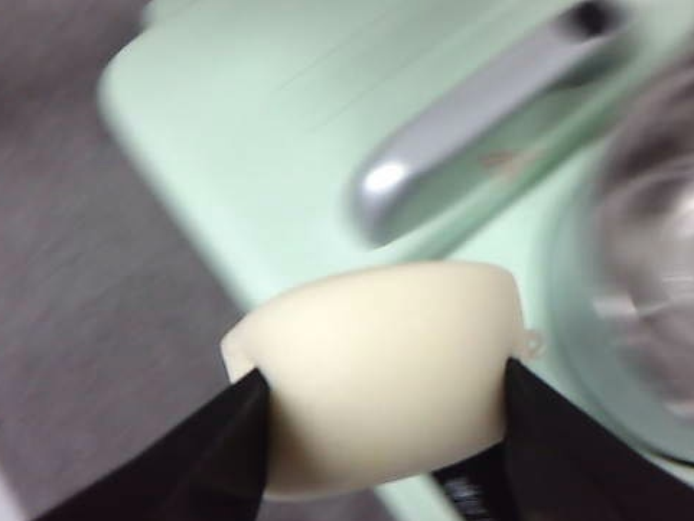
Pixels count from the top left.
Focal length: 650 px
How far back from the surface at 484,425 is the surface at 19,12 along the optical axis?
Options: 34 inches | 24 inches | 12 inches | 17 inches
12 inches
Depth estimate for the surface at 583,300, please.
Options: 9 inches | 5 inches
9 inches
Using depth, how far is the surface at 81,478 from the surface at 233,495?
Options: 11 inches | 5 inches
11 inches
Depth estimate for the surface at 233,495, please.
Options: 8 inches | 6 inches | 12 inches | 4 inches
4 inches
